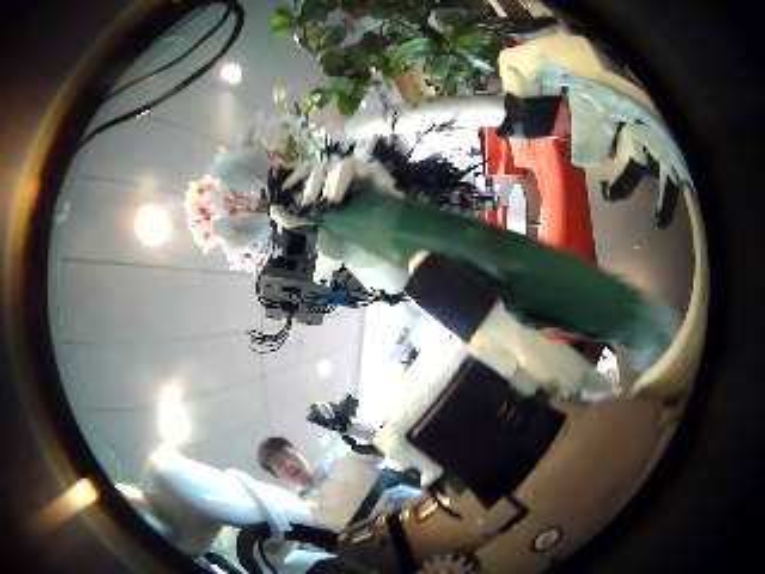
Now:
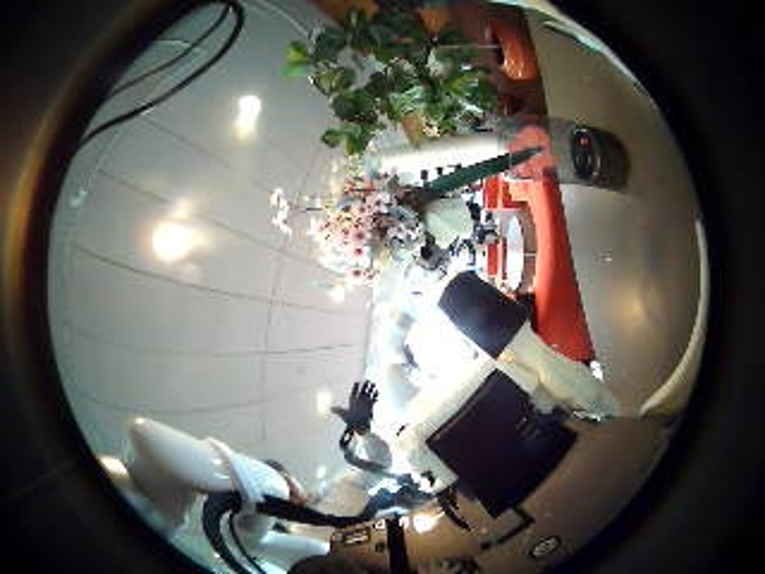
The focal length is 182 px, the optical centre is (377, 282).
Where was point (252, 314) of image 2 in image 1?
[245, 290]
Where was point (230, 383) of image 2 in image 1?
[230, 364]
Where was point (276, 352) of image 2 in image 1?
[273, 327]
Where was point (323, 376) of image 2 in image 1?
[323, 346]
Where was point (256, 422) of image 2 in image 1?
[260, 398]
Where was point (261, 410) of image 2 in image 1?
[264, 386]
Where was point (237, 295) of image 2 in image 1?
[228, 272]
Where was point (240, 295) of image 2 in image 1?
[231, 272]
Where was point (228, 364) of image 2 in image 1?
[226, 345]
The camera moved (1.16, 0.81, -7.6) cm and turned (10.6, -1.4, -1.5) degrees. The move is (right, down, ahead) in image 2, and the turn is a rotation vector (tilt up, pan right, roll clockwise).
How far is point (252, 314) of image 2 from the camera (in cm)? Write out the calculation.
Same point in image 1: (245, 290)
Lens distortion: too large to triangulate
Depth by eye ≈ 169.1 cm
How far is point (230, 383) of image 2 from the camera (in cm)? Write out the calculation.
Same point in image 1: (230, 364)
Lens distortion: too large to triangulate
Depth by eye ≈ 136.0 cm
